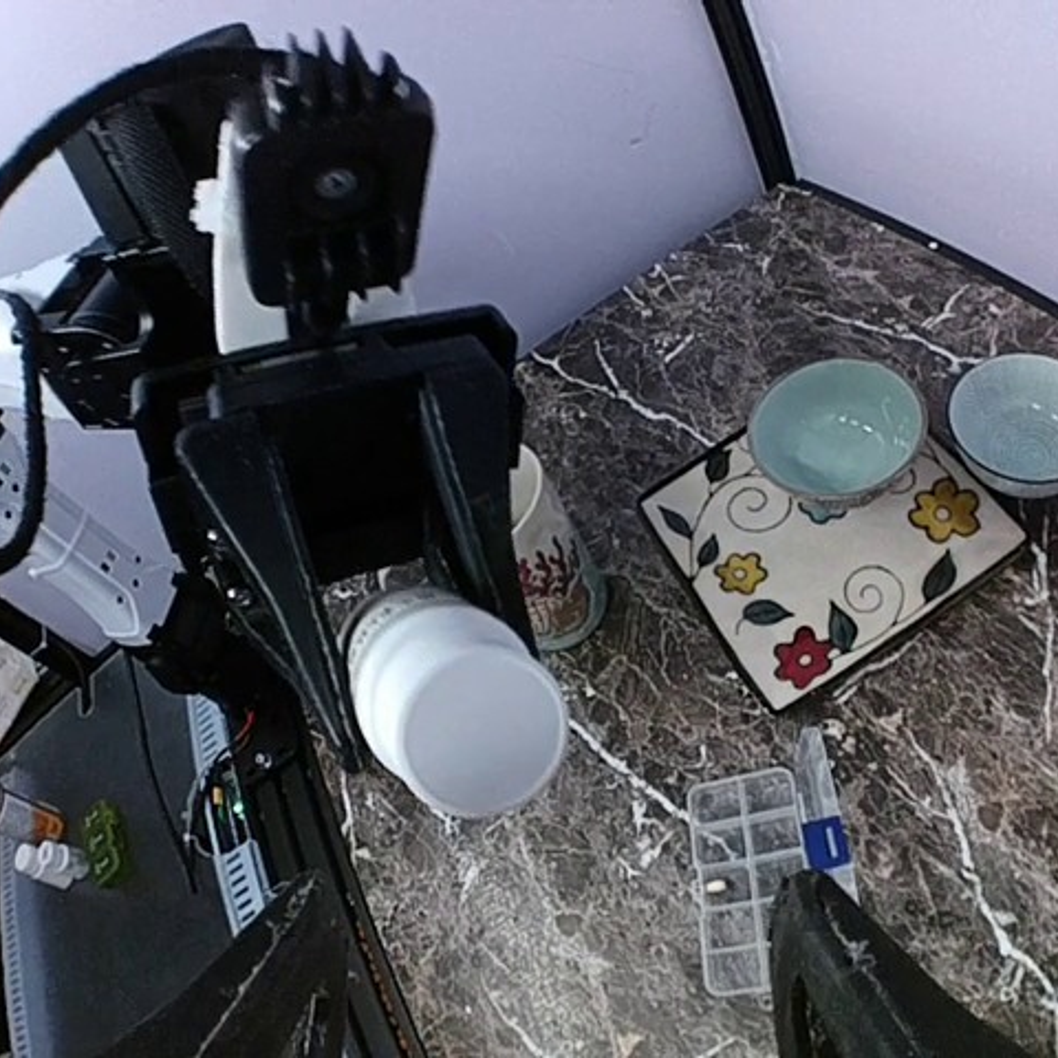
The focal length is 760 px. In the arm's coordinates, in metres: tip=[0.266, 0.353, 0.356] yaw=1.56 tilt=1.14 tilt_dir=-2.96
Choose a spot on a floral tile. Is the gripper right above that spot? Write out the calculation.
Floral tile: pixel (805, 594)
Where the gripper would land: (805, 986)
Gap right in the picture: about 0.033 m
Gap up in the picture: about 0.243 m
Picture right, in the arm's axes = (cos(yaw), sin(yaw)) = (cos(1.56), sin(1.56)) = (0.011, 1.000)
Picture up, in the arm's axes = (-sin(yaw), cos(yaw)) = (-1.000, 0.011)
Move = gap right * picture right + gap up * picture up = 0.033 * (0.011, 1.000) + 0.243 * (-1.000, 0.011) = (-0.243, 0.036) m
New position = tip + move = (0.266, 0.353) + (-0.243, 0.036) = (0.023, 0.389) m
Distance to move = sqrt((-0.243)^2 + 0.036^2) = 0.246 m
Lined up (within 0.02 m)? 0.246 >= 0.02, so no
